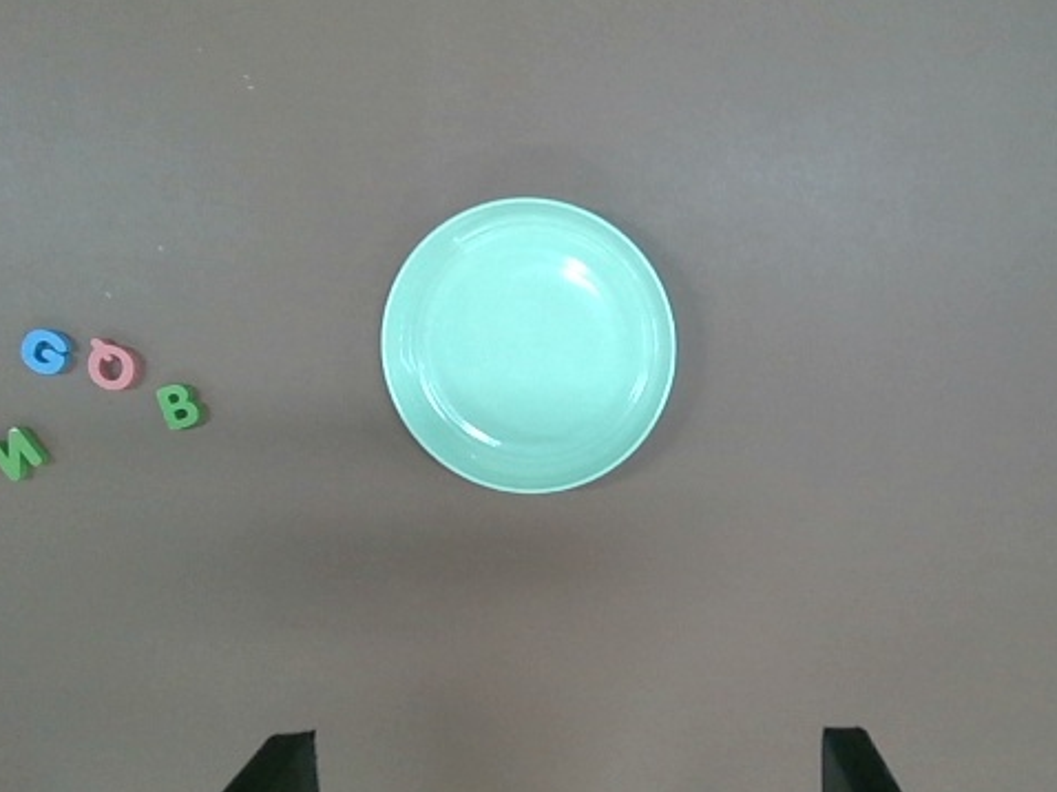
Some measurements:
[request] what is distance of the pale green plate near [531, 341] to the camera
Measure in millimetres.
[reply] Estimated at 597 mm.
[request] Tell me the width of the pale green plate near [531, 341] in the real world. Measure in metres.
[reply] About 0.200 m across.
